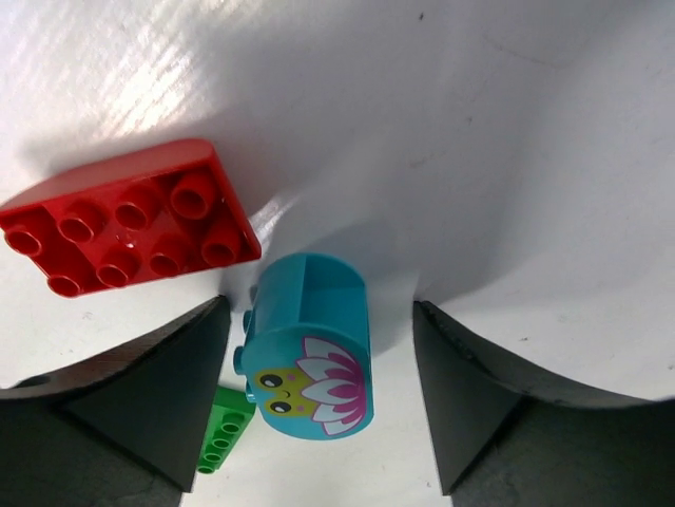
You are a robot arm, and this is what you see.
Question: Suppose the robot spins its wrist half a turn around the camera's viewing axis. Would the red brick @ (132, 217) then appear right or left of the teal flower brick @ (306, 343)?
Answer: right

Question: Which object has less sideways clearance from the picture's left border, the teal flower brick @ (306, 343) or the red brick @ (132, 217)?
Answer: the red brick

